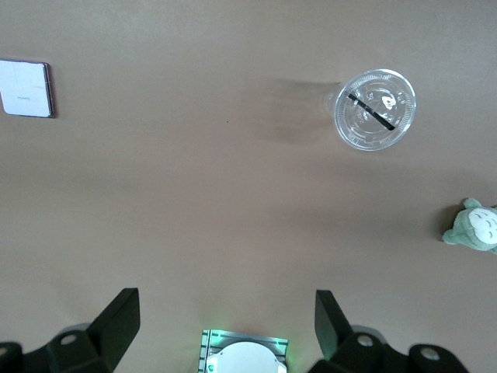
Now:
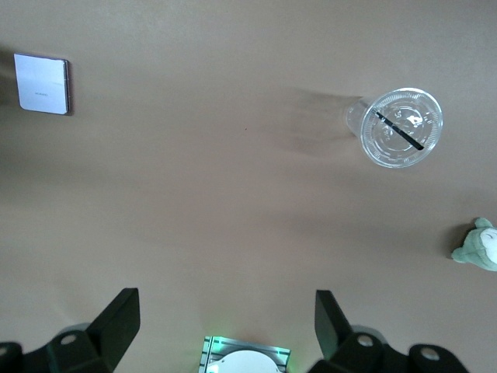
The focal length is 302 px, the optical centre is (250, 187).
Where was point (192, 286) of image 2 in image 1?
[186, 281]
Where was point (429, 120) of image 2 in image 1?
[401, 101]
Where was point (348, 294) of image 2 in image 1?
[341, 282]
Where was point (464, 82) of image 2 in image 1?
[443, 62]
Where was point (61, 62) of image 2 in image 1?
[41, 65]
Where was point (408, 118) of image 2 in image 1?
[381, 99]
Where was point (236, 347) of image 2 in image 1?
[234, 339]
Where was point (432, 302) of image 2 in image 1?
[427, 286]
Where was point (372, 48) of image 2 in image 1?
[347, 33]
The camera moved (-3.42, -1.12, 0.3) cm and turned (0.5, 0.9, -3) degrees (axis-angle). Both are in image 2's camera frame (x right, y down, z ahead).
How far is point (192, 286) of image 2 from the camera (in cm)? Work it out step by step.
In image 1: (186, 281)
Lens distortion: small
With the camera's turn undone = (186, 281) rotated by (-0.5, -0.9, 3) degrees = (176, 281)
Shift in x = 176 - 192 = -16 px
Pixels from centre = 176 - 250 = -74 px
Depth = (focal length × move right - pixels from centre × move ahead) / shift = (302 × (-3.42) - (-74) × 0.3) / (-16) = (-1032.84 - (-22.2)) / (-16) = -1010.64 / (-16) = 63.2 cm
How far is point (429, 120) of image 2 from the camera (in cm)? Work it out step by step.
In image 1: (401, 101)
Lens distortion: small
With the camera's turn undone = (401, 101) rotated by (-0.5, -0.9, 3) degrees = (399, 112)
Shift in x = 399 - 429 = -30 px
Pixels from centre = 399 - 250 = 149 px
Depth = (focal length × move right - pixels from centre × move ahead) / shift = (302 × (-3.42) - 149 × 0.3) / (-30) = (-1032.84 - 44.7) / (-30) = -1077.54 / (-30) = 35.9 cm
